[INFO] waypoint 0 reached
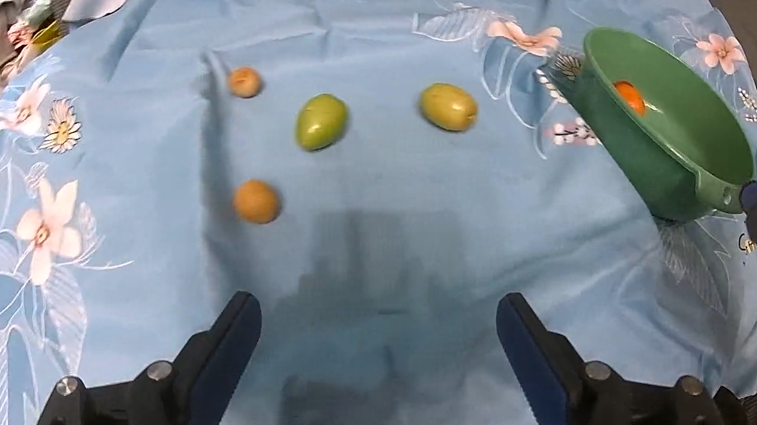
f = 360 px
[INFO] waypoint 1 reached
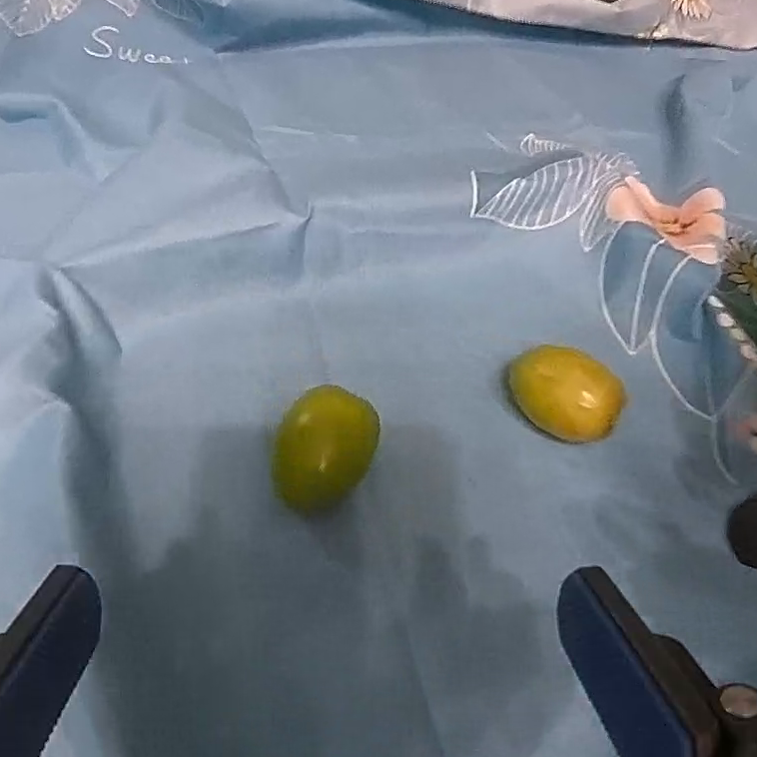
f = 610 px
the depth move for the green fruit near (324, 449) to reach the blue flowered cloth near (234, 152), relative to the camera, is farther
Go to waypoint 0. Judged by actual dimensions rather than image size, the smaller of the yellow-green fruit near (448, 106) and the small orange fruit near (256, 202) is the small orange fruit.
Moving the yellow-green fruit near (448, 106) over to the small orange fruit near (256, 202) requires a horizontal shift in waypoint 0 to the left.
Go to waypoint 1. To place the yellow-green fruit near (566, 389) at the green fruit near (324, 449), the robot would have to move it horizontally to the left in the image.
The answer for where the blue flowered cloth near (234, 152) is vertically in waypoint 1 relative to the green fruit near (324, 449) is up.
